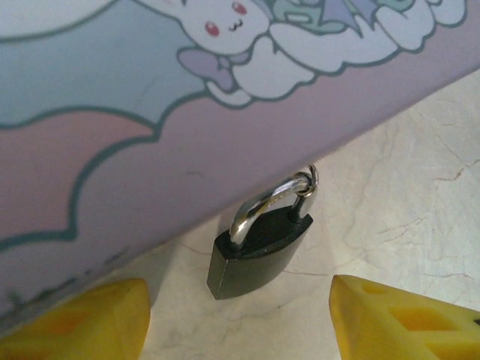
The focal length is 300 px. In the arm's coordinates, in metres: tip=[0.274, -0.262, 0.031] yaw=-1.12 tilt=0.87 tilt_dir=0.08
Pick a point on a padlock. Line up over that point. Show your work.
Padlock: pixel (259, 255)
Going straight down, the gripper lands at: (236, 292)
Gap right in the image ≈ 0.002 m
Gap up in the image ≈ 0.010 m
Image right, in the arm's axes = (cos(yaw), sin(yaw)) = (cos(-1.12), sin(-1.12)) = (0.436, -0.900)
Image up, in the arm's axes = (-sin(yaw), cos(yaw)) = (0.900, 0.436)
Move = gap right × image right + gap up × image up = 0.002 × (0.436, -0.900) + 0.010 × (0.900, 0.436) = (0.010, 0.003) m
New position = tip + move = (0.274, -0.262) + (0.010, 0.003) = (0.284, -0.259) m
Length of the move = √(0.010² + 0.003²) = 0.010 m
Lined up before moving (within 0.02 m)? 0.010 < 0.02, so yes
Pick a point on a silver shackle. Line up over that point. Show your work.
Silver shackle: pixel (262, 206)
Going straight down, the gripper lands at: (236, 292)
Gap right in the image ≈ -0.002 m
Gap up in the image ≈ 0.022 m
Image right, in the arm's axes = (cos(yaw), sin(yaw)) = (cos(-1.12), sin(-1.12)) = (0.436, -0.900)
Image up, in the arm's axes = (-sin(yaw), cos(yaw)) = (0.900, 0.436)
Move = gap right × image right + gap up × image up = -0.002 × (0.436, -0.900) + 0.022 × (0.900, 0.436) = (0.019, 0.011) m
New position = tip + move = (0.274, -0.262) + (0.019, 0.011) = (0.293, -0.251) m
Length of the move = √(0.019² + 0.011²) = 0.022 m
Lined up before moving (within 0.02 m)? 0.022 ≥ 0.02, so no
